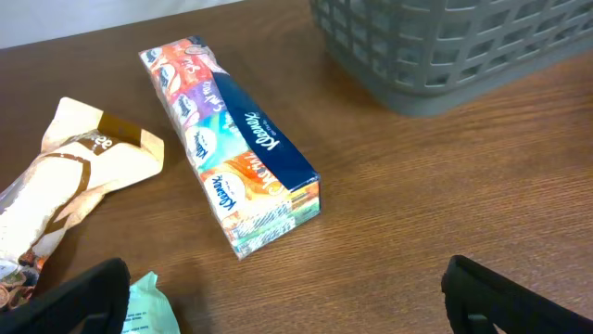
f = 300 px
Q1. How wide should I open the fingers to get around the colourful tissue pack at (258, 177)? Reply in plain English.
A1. Looks like 69 mm.

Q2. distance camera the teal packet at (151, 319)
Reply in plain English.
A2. That's 178 mm.

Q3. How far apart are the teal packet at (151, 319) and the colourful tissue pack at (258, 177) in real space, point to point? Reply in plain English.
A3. It comes to 107 mm.

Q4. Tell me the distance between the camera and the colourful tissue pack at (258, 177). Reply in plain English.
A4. I'd say 207 mm.

